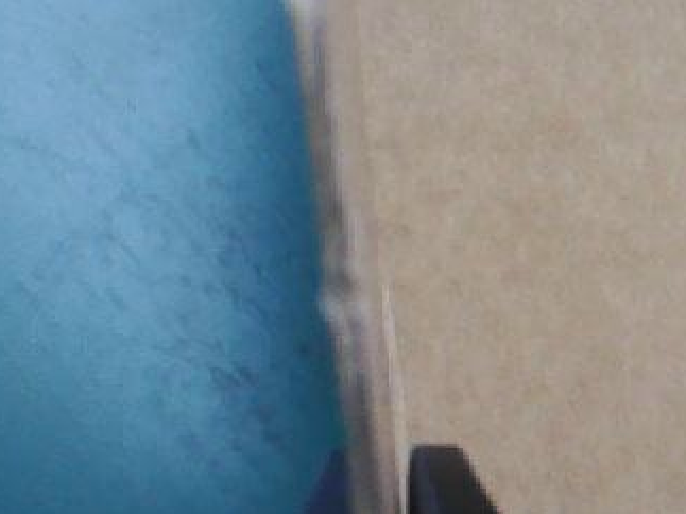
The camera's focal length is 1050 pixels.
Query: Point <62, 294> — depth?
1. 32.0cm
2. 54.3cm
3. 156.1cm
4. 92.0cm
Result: 1.
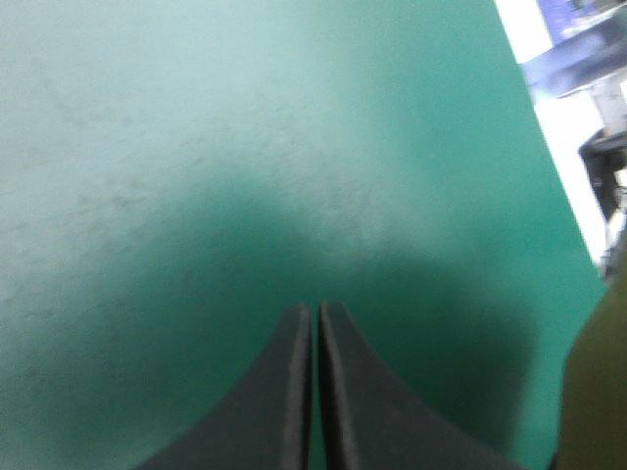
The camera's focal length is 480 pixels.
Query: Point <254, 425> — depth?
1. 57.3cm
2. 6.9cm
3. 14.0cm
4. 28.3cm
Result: 2.
